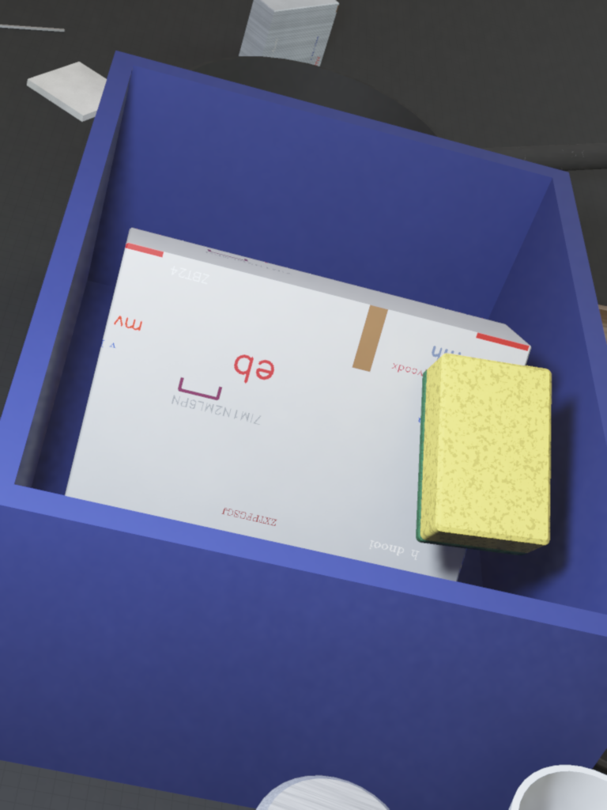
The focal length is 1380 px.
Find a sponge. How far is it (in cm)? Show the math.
Position in the image: (484, 456)
Endpoints: (482, 550), (489, 360)
Size in pixels = √((489 - 482)² + (550 - 360)²) = 190 px
Actual size ≈ 9.3 cm
Distance from the camera = focal length × actual size / size in pixels = 1380 × 9.3 / 190 = 67.5 cm
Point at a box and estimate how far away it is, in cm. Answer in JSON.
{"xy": [269, 403], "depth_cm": 69.8}
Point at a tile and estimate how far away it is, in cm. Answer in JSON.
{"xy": [71, 89], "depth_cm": 112.9}
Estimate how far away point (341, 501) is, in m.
0.715
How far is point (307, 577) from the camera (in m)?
0.568
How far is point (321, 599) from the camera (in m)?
0.576
